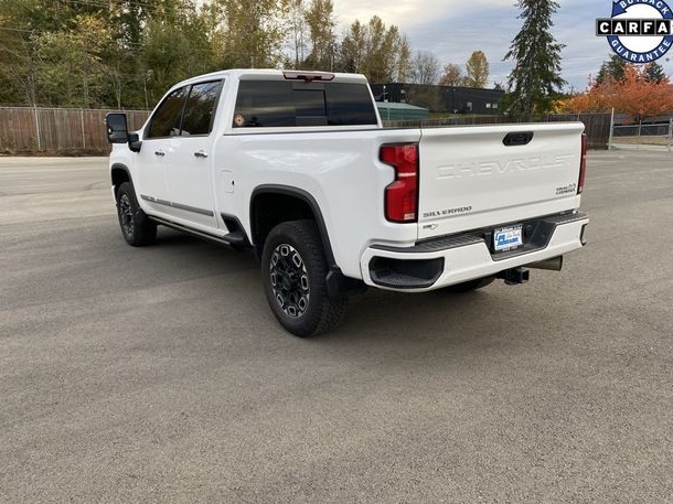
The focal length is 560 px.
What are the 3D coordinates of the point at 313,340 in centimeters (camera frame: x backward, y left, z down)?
(-420, 17, 66)

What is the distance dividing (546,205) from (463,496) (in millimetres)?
2417

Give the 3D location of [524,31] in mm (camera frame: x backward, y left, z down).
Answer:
(-41994, -14179, -16633)

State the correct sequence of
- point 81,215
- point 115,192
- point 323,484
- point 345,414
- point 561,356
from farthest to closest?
point 81,215
point 115,192
point 561,356
point 345,414
point 323,484

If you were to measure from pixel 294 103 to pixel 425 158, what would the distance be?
2.57 meters

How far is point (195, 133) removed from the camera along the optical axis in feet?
17.9

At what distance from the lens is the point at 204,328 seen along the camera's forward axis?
14.8ft

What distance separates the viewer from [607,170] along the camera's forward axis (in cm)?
1813

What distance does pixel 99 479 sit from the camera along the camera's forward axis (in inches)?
103

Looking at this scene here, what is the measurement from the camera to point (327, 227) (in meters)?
3.74

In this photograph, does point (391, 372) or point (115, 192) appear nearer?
point (391, 372)

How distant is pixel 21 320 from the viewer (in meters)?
4.68

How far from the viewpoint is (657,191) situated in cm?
1264

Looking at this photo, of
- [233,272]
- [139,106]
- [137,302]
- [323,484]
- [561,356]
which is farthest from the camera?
[139,106]

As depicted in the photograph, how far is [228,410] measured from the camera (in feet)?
10.5

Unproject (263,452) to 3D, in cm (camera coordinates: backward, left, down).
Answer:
(-281, 37, 101)

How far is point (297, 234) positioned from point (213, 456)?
5.63 feet

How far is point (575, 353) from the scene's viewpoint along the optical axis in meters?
3.95

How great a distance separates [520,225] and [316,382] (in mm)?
1796

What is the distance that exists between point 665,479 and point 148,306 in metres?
4.09

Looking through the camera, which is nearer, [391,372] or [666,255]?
[391,372]

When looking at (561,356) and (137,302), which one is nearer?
(561,356)

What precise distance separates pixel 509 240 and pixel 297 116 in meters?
2.60
